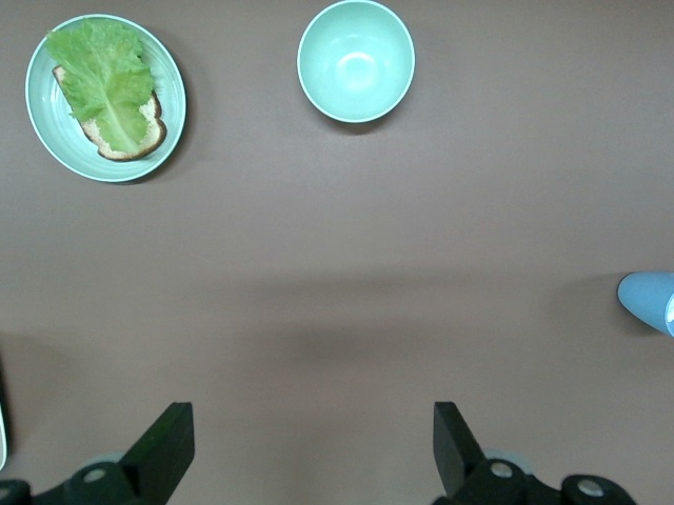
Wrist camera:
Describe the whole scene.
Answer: A mint-green plate holding a slice of bread topped with a lettuce leaf sits at the upper left of a plain grey-brown surface, with an empty mint-green bowl at the top. A light blue cup-like object lies at the right edge, and part of another object shows at the left edge. Two black gripper fingers reach in from the bottom.
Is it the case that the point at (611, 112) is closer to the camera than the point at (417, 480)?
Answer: yes
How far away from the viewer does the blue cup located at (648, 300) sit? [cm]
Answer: 49.2 centimeters
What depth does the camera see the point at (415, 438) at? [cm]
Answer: 59.6 centimeters
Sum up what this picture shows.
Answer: A robot gripper faces a grey-brown surface with a lettuce-topped slice of bread on a plate, an empty bowl and a light blue cup-like object.
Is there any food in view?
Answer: Yes, there is.
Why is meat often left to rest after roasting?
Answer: Resting helps the meat hold on to its juices when it is cut.
